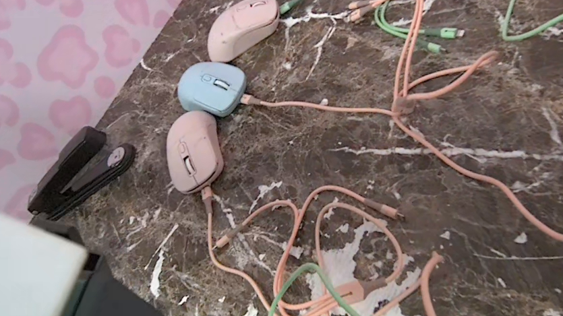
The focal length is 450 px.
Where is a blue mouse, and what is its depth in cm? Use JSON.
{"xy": [212, 85], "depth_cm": 52.9}
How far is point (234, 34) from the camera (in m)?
0.558
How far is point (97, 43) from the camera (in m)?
0.723
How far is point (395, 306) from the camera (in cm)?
34.1
